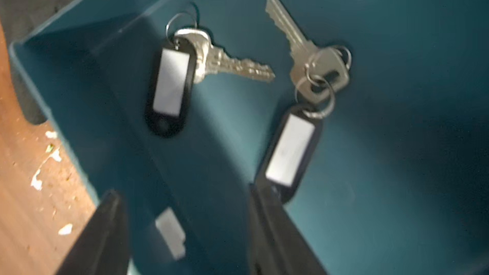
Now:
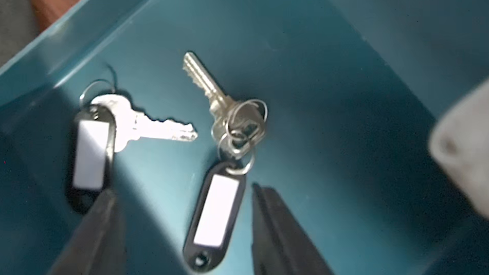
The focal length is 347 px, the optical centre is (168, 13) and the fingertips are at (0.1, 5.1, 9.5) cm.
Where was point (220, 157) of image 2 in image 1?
[297, 99]
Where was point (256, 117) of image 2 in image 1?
[339, 65]
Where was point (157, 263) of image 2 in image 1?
[228, 195]
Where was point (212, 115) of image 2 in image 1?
[292, 58]
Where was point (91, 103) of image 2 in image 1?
[175, 34]
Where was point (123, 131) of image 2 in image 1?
[203, 64]
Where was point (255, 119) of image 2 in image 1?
[337, 66]
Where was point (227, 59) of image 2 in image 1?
[311, 5]
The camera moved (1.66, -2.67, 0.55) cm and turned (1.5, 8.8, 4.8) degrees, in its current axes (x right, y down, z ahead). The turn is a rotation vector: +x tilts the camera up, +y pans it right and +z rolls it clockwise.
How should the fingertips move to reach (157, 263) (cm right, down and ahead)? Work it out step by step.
Same point in image 1: (228, 195)
Lens distortion: small
Corrected for the turn = (228, 195) rotated by (-1.5, -8.8, -4.8) degrees = (190, 200)
Shift in y = 200 - 263 = -63 px
Pixels from centre = 200 - 13 = 187 px
Depth = (focal length * move down - pixels from centre * move ahead) / shift = (347 * (-2.67) - 187 * 0.55) / (-63) = (-926.49 - 102.85) / (-63) = -1029.34 / (-63) = 16.3 cm
Right of the camera ~ -0.5 cm
Down from the camera ~ 11.0 cm
Offset = (right, down, depth) - fingertips = (-0.5, 11.0, 16.3) - (0.1, 5.1, 9.5) = (-0.6, 5.9, 6.8) cm
Would the fingertips close on that exact spot? no
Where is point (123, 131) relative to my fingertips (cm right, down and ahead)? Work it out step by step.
Same point in image 1: (203, 64)
Lens distortion: small, but non-square pixels can throw off triangulation
Depth by eye ~ 18.3 cm
Right of the camera ~ -2.4 cm
Down from the camera ~ 5.8 cm
Offset = (right, down, depth) - fingertips = (-2.4, 5.8, 18.3) - (0.1, 5.1, 9.5) = (-2.5, 0.7, 8.8) cm
Would the fingertips close on that exact spot? no
